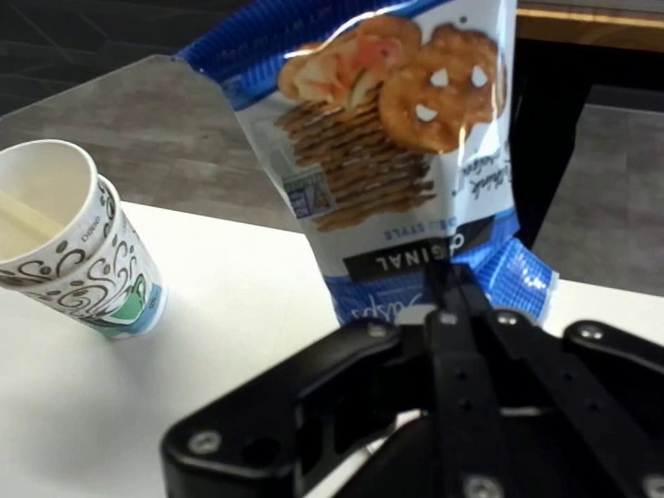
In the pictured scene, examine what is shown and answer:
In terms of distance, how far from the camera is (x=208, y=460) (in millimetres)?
83

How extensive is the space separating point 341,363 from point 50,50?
2.382 metres

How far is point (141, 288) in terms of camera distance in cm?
36.4

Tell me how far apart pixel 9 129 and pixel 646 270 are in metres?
2.104

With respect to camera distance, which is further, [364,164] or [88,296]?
[88,296]

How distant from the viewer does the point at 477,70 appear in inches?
5.32

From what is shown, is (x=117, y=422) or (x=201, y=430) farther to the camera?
(x=117, y=422)

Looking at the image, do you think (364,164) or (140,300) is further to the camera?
(140,300)

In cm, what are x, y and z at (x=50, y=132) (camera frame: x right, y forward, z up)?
(-97.2, 180.9, 40.4)

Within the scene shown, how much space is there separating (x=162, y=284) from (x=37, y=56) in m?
2.089

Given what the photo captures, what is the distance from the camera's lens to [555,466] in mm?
81

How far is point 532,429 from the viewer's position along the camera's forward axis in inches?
3.56

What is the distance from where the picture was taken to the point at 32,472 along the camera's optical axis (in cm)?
36.6

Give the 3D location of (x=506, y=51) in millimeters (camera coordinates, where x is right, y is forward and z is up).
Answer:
(48, 137, 54)

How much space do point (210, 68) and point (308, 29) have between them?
29mm

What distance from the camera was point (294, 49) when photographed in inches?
5.43

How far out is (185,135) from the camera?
173.1 centimetres

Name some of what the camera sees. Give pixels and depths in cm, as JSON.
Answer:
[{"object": "packet", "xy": [386, 152], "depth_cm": 14.6}]
